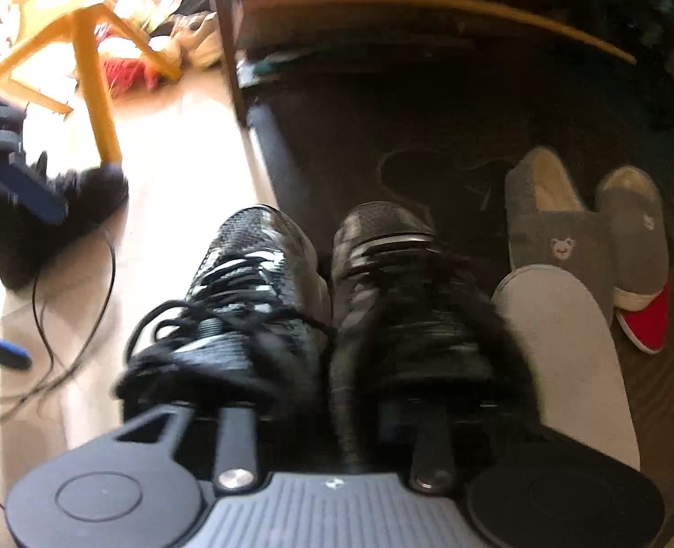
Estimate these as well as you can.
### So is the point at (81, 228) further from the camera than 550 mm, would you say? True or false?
false

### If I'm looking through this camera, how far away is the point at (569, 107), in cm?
54.9 cm

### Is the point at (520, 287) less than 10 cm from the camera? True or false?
false

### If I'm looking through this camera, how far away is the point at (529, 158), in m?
0.339 m

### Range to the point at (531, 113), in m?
0.508 m

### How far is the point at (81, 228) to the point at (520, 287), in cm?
50.0 cm

